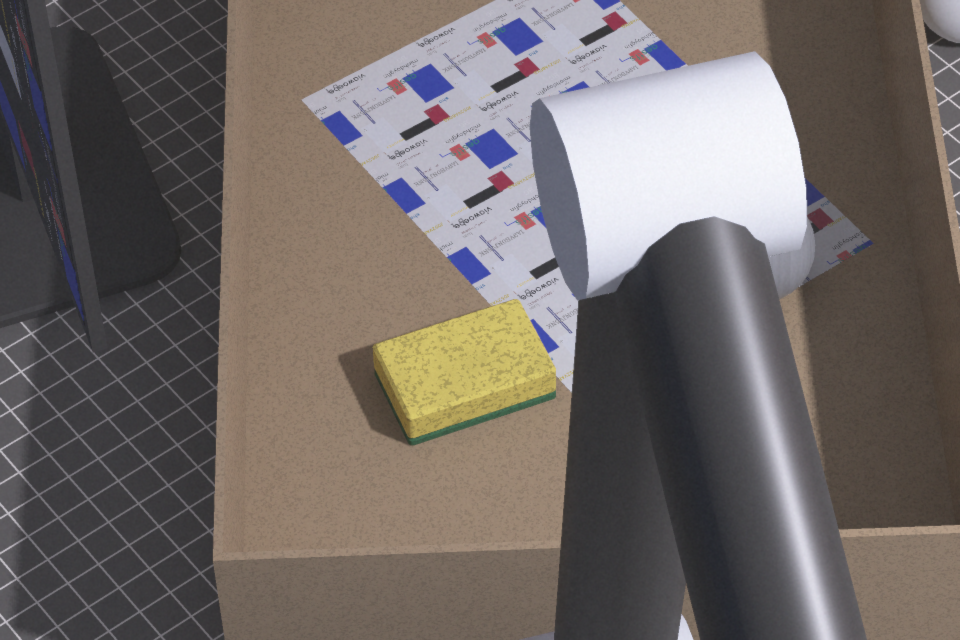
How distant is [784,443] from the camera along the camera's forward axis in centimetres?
106.5

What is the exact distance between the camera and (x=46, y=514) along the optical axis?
170.5 centimetres

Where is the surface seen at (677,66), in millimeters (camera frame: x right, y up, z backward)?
(123, 157, -1908)

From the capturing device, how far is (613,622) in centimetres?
134.2

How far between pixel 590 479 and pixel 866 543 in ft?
1.086

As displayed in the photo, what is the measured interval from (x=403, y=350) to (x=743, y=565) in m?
0.697

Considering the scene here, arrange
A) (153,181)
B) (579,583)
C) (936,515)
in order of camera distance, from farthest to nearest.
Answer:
(153,181) > (936,515) > (579,583)

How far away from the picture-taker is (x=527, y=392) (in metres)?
1.729

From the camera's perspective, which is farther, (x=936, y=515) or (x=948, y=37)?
(x=948, y=37)

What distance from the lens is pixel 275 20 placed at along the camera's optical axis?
1940 mm

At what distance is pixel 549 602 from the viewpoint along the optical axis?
5.169 ft

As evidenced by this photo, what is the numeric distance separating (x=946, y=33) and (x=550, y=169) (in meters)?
0.841

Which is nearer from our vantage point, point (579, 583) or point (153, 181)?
point (579, 583)

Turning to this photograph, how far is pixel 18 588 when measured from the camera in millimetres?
1674

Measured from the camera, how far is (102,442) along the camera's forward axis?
1736mm

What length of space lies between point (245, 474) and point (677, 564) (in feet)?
1.498

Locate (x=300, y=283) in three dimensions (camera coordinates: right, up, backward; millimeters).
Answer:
(-105, 21, -1803)

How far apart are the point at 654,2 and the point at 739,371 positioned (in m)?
0.905

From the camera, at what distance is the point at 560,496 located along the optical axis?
5.585 feet

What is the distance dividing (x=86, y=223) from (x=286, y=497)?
234 mm

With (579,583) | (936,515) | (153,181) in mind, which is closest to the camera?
(579,583)

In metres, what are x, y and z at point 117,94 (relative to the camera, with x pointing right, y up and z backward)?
(-0.223, 0.139, -1.893)
